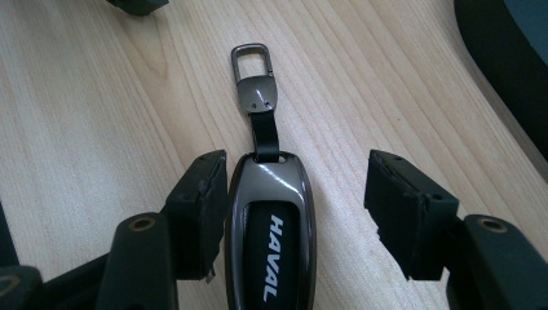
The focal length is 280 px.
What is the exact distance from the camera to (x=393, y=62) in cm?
16.2

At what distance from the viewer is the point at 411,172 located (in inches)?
3.19

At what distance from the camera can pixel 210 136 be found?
0.492ft

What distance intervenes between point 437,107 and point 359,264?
96 mm

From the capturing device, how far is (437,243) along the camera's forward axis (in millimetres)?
70

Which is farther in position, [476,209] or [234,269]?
[476,209]

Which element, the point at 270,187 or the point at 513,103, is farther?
the point at 513,103

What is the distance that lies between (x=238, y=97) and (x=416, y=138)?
100 mm

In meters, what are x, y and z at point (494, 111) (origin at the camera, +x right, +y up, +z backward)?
(0.125, 0.024, -0.158)

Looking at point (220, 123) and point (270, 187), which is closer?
point (270, 187)

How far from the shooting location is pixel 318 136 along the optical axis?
15.2 cm

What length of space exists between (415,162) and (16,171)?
0.21 meters

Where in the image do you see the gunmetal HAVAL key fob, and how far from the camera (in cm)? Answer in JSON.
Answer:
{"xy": [272, 247], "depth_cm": 12.9}

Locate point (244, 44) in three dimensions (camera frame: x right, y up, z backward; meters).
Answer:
(-0.017, 0.064, -0.162)

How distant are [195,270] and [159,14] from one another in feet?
0.50

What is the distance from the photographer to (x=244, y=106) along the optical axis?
0.472 feet

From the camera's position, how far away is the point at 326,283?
0.449 ft

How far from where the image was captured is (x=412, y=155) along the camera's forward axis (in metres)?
0.15
